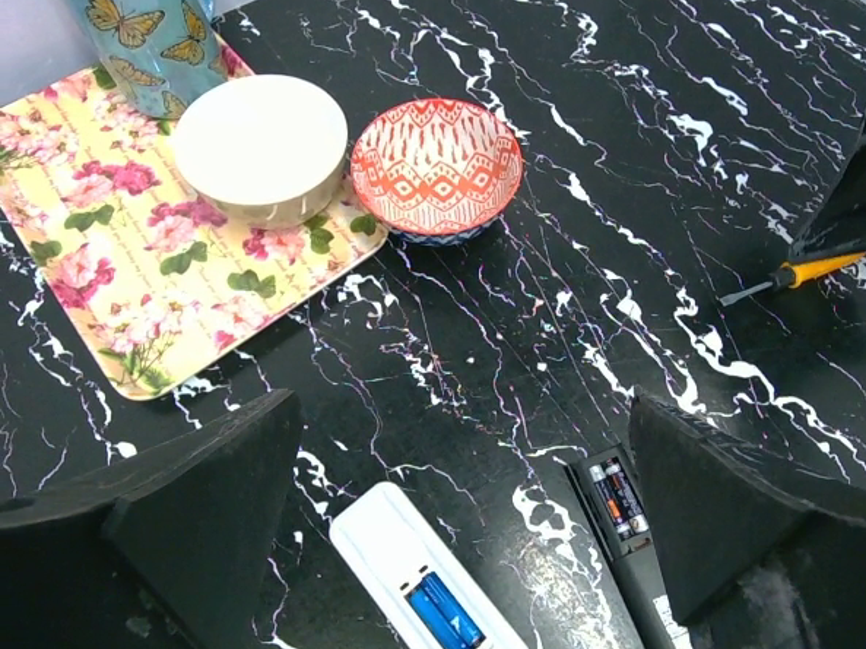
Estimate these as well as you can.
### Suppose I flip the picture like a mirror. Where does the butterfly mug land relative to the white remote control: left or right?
right

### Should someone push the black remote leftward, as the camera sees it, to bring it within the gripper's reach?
yes

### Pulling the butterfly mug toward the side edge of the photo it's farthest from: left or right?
right

